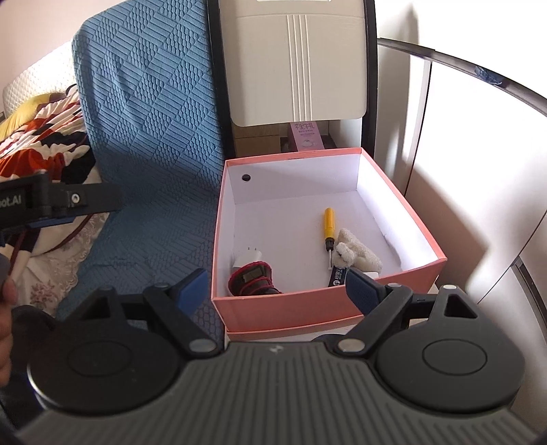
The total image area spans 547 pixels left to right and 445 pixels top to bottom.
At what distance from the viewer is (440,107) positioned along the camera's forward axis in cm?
41.7

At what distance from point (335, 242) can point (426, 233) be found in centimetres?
18.8

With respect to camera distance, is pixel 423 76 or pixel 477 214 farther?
pixel 423 76

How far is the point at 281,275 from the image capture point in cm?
43.4

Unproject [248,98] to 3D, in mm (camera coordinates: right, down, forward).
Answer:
(-57, -228, 484)

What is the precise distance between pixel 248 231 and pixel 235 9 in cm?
46.0

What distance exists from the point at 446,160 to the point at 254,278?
0.443 meters

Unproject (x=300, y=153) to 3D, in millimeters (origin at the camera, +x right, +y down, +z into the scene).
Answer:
(51, -120, 536)

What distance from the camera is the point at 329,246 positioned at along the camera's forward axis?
45.9 centimetres

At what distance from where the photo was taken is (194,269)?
1.489 feet

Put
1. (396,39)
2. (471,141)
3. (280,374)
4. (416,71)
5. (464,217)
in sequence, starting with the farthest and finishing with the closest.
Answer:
(396,39) → (416,71) → (464,217) → (471,141) → (280,374)

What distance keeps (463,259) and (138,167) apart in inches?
30.17

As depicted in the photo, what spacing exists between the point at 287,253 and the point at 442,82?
18.62 inches

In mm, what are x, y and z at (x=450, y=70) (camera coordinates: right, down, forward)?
(339, -272, 352)

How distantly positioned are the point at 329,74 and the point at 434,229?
0.420 m

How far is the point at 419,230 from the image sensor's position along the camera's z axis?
1.119 ft

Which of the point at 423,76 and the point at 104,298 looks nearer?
the point at 104,298

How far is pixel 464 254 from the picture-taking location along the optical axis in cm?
40.4

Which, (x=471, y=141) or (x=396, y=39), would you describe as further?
(x=396, y=39)

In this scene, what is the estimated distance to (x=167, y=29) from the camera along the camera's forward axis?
0.387 meters

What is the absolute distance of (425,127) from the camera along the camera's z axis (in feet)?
1.610

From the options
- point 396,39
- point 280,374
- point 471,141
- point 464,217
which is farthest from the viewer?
point 396,39

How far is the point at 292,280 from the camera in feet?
1.390
